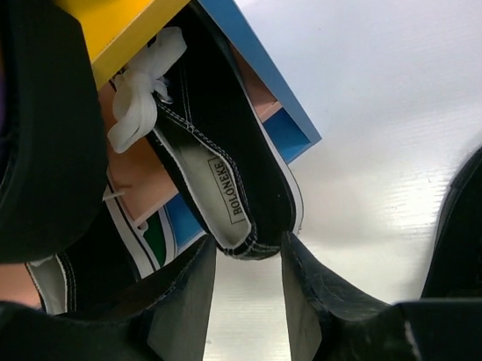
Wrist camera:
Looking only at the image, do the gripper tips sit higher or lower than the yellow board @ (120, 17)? lower
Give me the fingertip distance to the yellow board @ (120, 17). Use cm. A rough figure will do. 10 centimetres
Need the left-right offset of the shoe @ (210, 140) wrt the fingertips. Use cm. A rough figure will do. left by 2 centimetres
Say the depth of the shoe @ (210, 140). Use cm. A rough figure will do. 18 centimetres
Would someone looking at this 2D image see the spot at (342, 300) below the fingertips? yes
